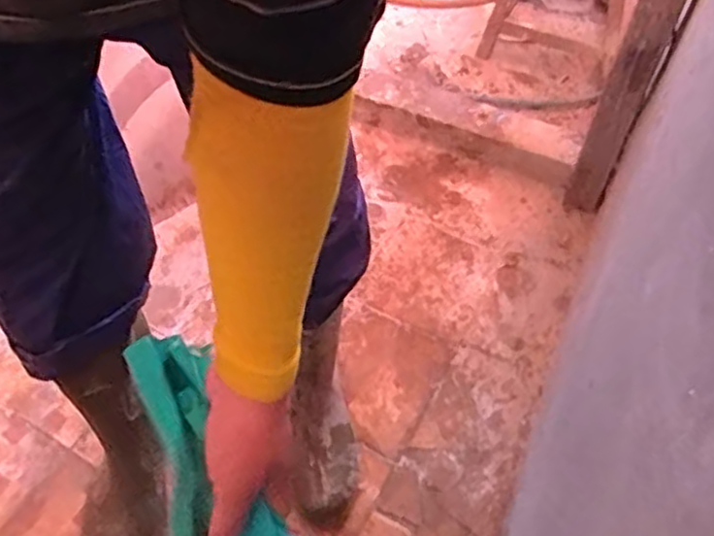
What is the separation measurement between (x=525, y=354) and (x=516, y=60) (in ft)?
2.855

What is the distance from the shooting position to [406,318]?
43.21 inches

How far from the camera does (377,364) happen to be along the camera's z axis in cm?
104.7

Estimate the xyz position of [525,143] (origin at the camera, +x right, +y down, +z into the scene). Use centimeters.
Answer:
(31.7, -23.4, 125.0)

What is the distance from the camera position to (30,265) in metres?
0.667

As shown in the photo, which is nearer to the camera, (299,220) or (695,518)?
(695,518)

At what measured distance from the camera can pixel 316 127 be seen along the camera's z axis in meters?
0.353

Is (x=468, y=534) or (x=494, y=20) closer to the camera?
(x=468, y=534)

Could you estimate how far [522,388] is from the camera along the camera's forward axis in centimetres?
101.3

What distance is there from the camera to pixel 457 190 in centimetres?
125.8

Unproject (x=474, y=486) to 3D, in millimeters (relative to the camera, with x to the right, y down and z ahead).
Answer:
(160, 291, 936)

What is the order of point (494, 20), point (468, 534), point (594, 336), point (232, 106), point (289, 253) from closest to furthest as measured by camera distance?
1. point (232, 106)
2. point (289, 253)
3. point (594, 336)
4. point (468, 534)
5. point (494, 20)

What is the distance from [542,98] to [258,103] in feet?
4.198

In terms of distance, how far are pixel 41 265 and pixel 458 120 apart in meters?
0.820

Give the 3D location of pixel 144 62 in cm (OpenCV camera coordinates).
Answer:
(-34.2, -33.2, 109.9)

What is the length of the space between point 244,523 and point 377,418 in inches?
20.77

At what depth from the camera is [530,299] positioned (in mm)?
1115

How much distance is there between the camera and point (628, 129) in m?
1.037

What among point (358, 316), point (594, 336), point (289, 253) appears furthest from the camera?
point (358, 316)

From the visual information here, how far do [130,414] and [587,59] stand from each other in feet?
4.020

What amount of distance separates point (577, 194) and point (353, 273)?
619 mm

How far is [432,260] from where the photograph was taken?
3.817 feet

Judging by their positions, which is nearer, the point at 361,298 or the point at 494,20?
the point at 361,298
